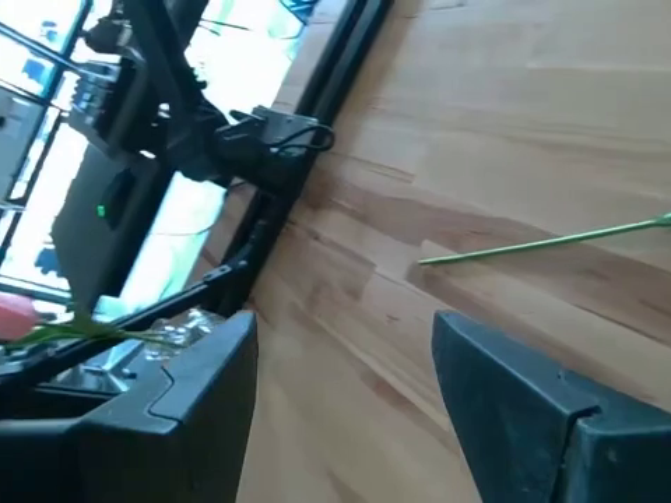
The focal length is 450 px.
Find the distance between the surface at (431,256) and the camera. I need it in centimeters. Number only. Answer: 43
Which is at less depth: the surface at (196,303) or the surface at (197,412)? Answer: surface at (197,412)
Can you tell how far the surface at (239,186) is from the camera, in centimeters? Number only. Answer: 70
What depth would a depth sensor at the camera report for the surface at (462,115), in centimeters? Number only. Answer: 45
